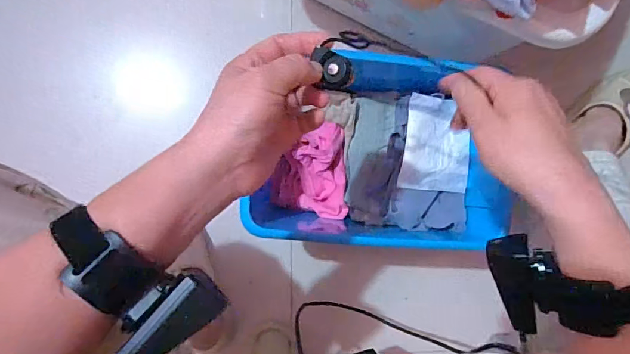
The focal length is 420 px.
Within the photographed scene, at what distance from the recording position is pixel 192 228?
0.864 feet

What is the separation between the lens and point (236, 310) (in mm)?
636

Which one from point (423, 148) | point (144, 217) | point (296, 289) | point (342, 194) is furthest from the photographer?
point (296, 289)

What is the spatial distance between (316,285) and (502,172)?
442mm

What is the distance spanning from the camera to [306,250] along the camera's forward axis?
0.67 m

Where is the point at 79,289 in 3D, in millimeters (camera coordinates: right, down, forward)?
(-126, 60, 222)

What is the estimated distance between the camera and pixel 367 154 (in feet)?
1.93

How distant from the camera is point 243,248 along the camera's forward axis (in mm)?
643

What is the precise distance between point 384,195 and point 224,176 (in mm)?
338

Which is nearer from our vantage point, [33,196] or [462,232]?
[33,196]

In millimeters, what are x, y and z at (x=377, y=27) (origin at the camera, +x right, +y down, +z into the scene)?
(93, -224, 622)

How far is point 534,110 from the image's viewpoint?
0.29 metres

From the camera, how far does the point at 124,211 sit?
9.55 inches

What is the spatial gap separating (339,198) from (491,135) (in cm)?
33.0

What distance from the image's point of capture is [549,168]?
0.27 metres

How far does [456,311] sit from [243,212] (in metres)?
0.39

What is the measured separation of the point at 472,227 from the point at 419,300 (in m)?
0.18

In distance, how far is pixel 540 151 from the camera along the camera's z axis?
10.87 inches

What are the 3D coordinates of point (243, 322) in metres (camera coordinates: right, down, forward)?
(-0.110, 0.224, 0.639)

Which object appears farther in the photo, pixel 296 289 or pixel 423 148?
pixel 296 289

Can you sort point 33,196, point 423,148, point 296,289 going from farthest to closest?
point 296,289, point 423,148, point 33,196

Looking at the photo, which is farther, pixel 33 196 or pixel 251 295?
pixel 251 295

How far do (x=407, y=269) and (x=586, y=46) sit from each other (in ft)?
1.63
